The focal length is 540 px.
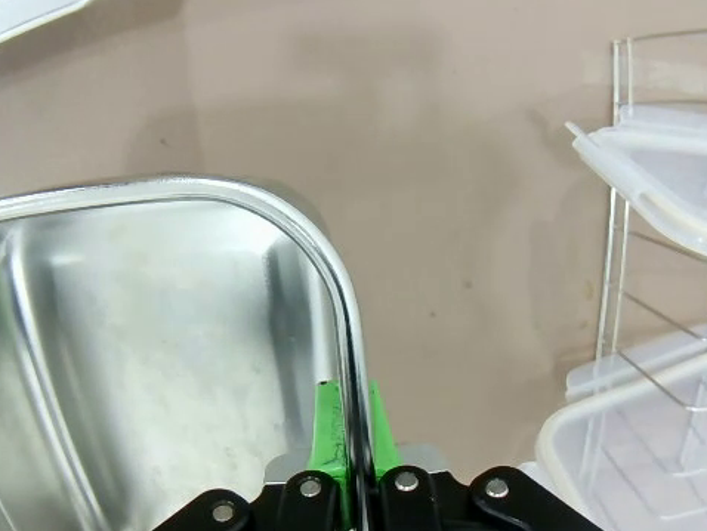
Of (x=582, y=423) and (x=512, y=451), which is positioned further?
(x=512, y=451)

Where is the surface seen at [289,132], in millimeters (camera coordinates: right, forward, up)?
(-36, 293, 74)

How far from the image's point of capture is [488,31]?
27.6 centimetres

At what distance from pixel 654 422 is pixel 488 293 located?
135 mm

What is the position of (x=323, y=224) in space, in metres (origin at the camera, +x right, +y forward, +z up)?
(-0.017, 0.306, 0.024)

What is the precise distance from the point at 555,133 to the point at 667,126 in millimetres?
75

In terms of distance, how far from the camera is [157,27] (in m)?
0.28

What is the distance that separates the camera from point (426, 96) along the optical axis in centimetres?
28.7

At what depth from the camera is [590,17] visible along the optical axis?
271mm

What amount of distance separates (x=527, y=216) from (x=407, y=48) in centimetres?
11.8

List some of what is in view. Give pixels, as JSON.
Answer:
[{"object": "wire rack", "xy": [694, 321]}]

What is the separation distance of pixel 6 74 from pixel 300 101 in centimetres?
19.5

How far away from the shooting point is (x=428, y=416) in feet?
1.11

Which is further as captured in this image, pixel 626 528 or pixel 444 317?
pixel 444 317

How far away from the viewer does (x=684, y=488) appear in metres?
0.24

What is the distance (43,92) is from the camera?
0.28 meters

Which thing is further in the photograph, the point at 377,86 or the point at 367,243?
the point at 367,243

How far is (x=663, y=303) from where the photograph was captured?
0.32 meters
